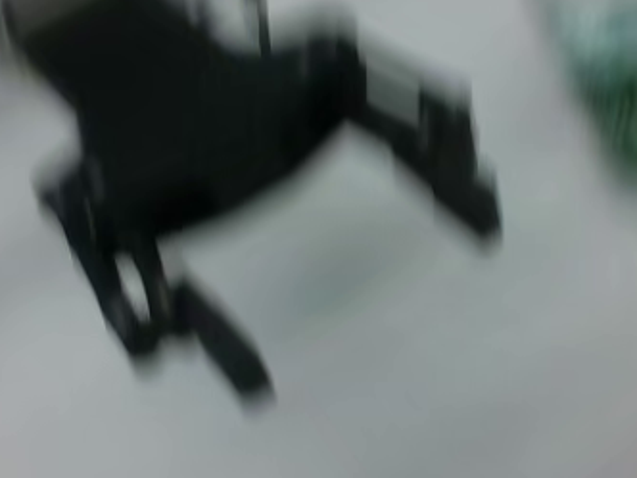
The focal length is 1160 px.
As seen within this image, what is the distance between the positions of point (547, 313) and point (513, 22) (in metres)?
0.176

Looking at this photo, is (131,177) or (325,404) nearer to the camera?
(131,177)

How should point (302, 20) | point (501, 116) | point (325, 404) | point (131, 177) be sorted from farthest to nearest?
point (302, 20)
point (501, 116)
point (325, 404)
point (131, 177)

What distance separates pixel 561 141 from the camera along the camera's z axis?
1.452 feet

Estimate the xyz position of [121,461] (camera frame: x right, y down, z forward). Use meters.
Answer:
(-0.071, 0.081, 0.424)

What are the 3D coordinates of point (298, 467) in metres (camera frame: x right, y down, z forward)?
(-0.007, 0.076, 0.385)

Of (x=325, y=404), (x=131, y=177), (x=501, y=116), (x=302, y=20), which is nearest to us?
(x=131, y=177)

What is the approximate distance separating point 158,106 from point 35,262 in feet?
0.794

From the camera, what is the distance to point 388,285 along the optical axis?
427 millimetres

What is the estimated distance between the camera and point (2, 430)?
1.527ft

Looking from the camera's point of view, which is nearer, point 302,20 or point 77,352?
point 77,352

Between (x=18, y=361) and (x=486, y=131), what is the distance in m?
0.218

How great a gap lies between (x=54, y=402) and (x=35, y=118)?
0.763 ft

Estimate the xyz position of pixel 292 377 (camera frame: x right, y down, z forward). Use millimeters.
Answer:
(-9, 49, 415)

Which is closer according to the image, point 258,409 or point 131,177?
point 131,177

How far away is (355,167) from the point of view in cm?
48.6

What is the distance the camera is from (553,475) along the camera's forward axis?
1.117 ft

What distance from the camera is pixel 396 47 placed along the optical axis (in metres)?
0.540

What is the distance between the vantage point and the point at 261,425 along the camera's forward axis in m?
0.406

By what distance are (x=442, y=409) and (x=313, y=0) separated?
29.5 cm

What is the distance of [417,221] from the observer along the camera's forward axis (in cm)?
44.5

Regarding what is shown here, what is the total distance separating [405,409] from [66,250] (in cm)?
21.9

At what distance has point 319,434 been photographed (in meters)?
0.390
